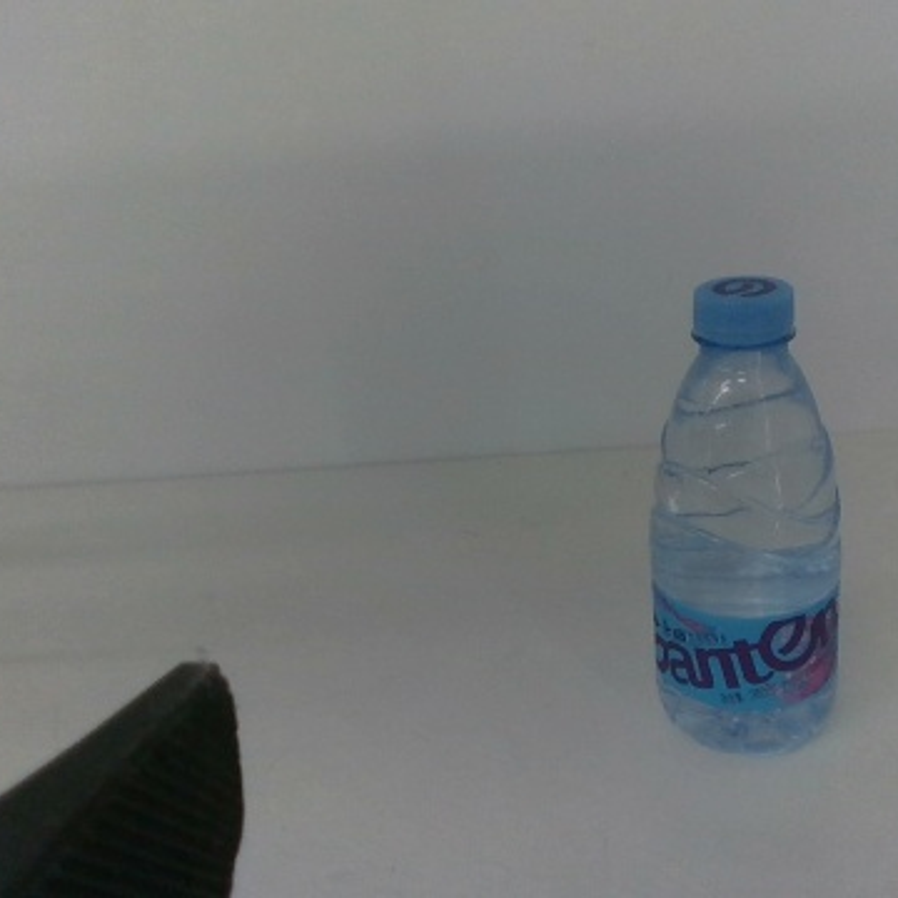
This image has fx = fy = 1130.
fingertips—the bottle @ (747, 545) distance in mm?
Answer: about 262mm
